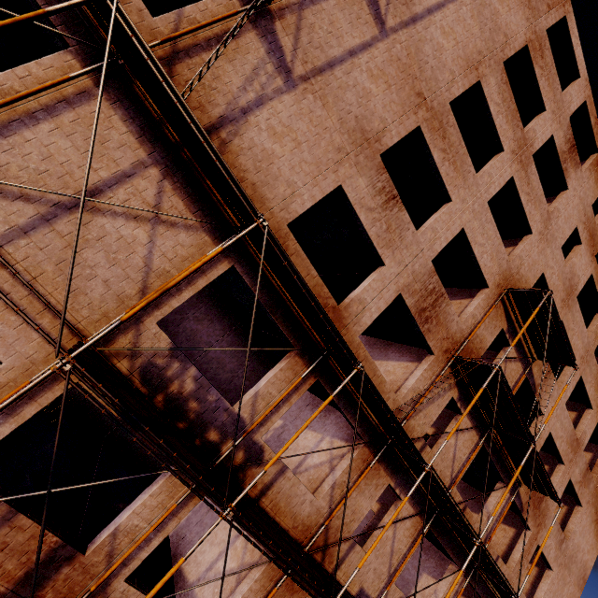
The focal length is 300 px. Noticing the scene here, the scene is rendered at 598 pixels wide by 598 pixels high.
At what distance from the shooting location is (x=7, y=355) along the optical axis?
5.49m

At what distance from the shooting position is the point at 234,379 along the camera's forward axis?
51.5 feet

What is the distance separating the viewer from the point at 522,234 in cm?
1435

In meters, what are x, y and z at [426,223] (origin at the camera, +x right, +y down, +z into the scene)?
(4.52, -2.66, 10.59)

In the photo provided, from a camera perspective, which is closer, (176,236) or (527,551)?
(176,236)

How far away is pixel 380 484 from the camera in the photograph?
9.91m

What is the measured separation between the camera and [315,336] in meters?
8.20

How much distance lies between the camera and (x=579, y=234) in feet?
51.3

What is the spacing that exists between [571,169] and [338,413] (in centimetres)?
1657

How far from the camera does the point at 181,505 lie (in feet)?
23.0

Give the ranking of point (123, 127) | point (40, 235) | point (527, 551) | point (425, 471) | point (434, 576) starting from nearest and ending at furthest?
point (40, 235), point (123, 127), point (425, 471), point (527, 551), point (434, 576)

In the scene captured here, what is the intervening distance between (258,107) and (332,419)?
10676 mm

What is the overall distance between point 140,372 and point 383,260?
741cm

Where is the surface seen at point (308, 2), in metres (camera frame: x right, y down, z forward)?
(0.26, -7.89, 7.96)

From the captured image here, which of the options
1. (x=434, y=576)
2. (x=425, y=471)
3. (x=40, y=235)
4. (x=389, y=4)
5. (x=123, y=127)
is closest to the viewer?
(x=40, y=235)

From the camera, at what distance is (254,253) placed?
734cm

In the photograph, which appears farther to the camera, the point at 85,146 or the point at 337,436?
the point at 337,436

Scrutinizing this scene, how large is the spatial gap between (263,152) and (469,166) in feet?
27.3

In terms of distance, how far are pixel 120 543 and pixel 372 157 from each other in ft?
38.4

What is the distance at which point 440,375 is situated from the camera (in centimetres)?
1068

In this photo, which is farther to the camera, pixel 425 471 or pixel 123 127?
pixel 425 471

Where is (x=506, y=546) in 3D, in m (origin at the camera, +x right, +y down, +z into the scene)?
(10.47, 12.45, 15.06)

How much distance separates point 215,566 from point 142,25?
14.5 metres
